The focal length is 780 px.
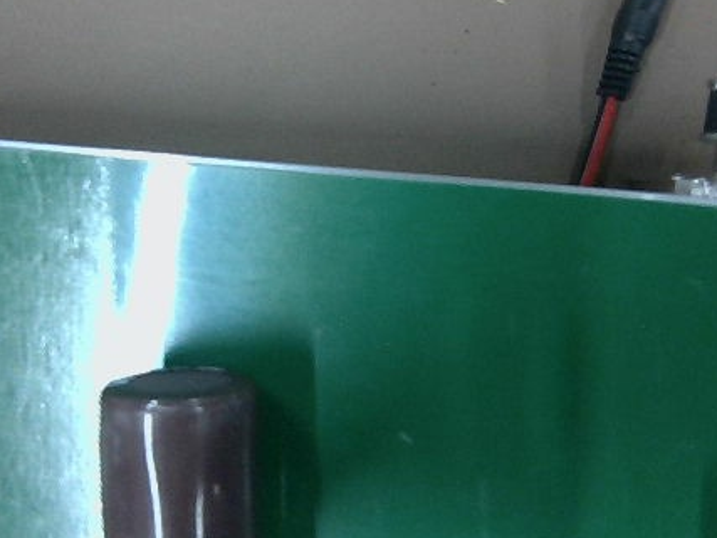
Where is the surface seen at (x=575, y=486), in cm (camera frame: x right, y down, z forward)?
(4.4, 4.4, 15.6)

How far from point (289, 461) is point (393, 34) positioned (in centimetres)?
12.3

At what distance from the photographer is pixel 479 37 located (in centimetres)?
21.8

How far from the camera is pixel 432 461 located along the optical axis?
0.526ft

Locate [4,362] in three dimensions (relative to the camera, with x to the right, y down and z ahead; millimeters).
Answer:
(-79, 21, 174)

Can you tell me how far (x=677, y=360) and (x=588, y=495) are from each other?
3.3cm

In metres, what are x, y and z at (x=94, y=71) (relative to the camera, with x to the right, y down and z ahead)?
(-0.079, -0.059, 0.235)

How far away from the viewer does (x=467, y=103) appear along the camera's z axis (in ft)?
0.721

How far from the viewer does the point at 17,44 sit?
23.8cm

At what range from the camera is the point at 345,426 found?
163 millimetres

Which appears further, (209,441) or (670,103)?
(670,103)

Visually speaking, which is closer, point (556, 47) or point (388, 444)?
point (388, 444)

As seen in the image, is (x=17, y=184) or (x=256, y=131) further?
(x=256, y=131)

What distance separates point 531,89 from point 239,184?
9.7cm

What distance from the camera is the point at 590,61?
213 mm

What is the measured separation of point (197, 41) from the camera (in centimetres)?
23.0

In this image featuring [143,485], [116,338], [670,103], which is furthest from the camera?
[670,103]

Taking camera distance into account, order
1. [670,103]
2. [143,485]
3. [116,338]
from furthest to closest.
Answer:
[670,103] > [116,338] > [143,485]

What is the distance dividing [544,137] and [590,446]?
0.096m

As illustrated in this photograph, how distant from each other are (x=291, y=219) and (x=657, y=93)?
0.376 feet

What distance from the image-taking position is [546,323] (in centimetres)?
15.4

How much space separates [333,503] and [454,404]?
0.112 feet

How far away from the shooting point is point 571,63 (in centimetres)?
21.4
